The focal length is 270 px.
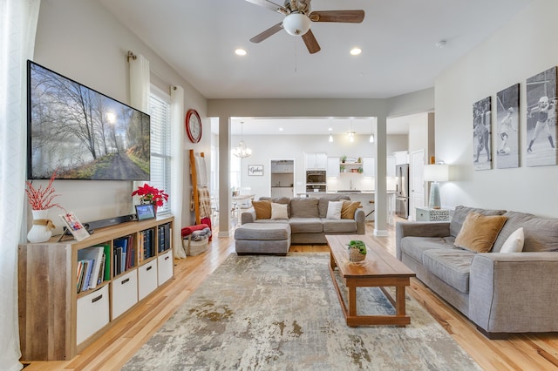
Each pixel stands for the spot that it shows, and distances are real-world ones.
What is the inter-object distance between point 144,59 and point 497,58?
13.9 ft

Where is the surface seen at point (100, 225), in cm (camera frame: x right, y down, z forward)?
(-159, 35, 241)

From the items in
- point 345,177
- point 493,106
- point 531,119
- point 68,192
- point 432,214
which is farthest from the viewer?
point 345,177

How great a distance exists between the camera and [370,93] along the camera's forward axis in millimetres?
5582

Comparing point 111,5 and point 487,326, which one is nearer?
point 487,326

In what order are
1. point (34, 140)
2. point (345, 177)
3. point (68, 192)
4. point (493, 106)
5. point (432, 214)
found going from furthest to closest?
point (345, 177), point (432, 214), point (493, 106), point (68, 192), point (34, 140)

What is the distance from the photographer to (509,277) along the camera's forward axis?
1.99 metres

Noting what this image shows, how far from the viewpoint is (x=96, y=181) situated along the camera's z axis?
2.60 m

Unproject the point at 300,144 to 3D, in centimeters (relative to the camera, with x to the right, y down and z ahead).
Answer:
(80, -156, 1014)

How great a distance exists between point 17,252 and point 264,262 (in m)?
2.77

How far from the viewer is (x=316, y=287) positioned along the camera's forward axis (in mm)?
3041

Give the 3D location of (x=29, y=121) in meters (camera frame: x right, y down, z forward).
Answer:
(-1.70, -0.44, 1.84)

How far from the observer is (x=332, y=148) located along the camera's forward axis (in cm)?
1001

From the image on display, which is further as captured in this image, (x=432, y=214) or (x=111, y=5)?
(x=432, y=214)

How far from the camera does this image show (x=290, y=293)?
9.46ft

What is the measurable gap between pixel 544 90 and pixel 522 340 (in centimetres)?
227

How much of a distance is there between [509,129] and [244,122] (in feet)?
21.1

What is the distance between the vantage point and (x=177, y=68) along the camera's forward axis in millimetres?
4316

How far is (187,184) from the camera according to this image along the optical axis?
190 inches

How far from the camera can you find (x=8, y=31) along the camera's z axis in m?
1.71

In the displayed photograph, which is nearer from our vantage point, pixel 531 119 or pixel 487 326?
pixel 487 326

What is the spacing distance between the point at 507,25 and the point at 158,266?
15.7ft

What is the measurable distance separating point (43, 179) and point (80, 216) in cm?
52
